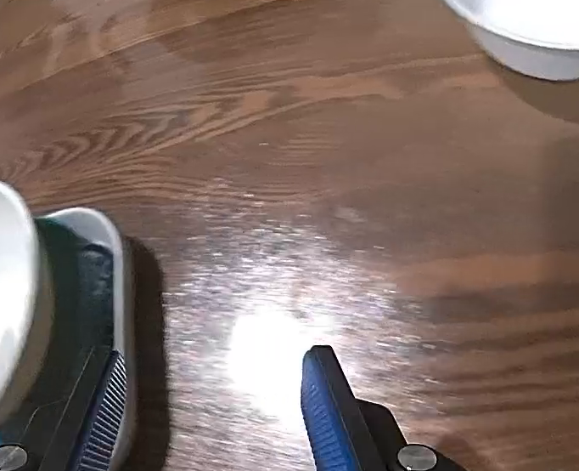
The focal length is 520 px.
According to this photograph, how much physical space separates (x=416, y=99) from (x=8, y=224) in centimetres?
21.0

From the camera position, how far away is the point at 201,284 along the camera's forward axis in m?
0.241

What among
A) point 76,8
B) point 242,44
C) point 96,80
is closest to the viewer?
point 242,44

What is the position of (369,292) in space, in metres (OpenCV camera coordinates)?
(0.033, 0.023, 0.215)

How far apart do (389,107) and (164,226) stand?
129 mm

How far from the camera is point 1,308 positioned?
0.251m

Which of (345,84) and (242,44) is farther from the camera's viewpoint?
(242,44)

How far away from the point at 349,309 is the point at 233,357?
0.054m

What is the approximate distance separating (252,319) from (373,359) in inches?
2.21

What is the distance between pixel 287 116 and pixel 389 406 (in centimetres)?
15.3

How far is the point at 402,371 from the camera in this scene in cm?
19.7

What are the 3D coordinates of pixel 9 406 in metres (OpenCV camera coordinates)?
(-0.107, 0.069, 0.176)

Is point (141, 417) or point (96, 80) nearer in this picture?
point (141, 417)

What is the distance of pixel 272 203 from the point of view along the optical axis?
9.78 inches

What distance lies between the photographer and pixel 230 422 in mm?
209

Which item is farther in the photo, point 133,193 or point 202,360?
point 133,193

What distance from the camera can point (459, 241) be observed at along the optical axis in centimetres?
21.2

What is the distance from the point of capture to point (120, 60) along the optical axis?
13.24 inches

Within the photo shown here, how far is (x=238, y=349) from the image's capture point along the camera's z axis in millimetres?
222

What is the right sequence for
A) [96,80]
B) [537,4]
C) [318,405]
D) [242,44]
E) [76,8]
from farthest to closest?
1. [76,8]
2. [96,80]
3. [242,44]
4. [537,4]
5. [318,405]

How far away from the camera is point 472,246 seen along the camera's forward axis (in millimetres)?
209

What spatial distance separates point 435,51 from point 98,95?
0.219 meters

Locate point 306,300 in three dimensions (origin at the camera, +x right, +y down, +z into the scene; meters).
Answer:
(0.007, 0.028, 0.222)
